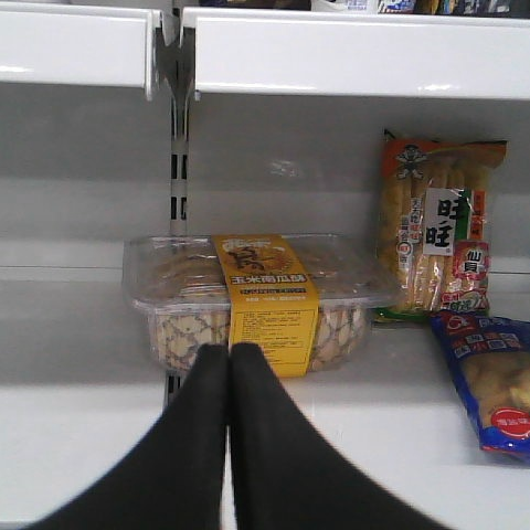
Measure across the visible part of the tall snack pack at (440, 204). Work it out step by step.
Actual size ≈ 17.6 cm
Edge pixels: (434, 310), (445, 143)
Size in the image = √((445 - 434)² + (310 - 143)²) = 167 px
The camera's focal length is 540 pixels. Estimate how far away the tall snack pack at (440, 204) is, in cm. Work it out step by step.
Depth = focal length × actual size / size in the image = 540 × 17.6 / 167 = 56.9 cm
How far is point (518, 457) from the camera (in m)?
0.387
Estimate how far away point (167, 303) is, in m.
0.430
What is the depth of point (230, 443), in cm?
9.9
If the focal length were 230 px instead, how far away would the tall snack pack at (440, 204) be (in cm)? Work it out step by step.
Depth = focal length × actual size / size in the image = 230 × 17.6 / 167 = 24.2 cm
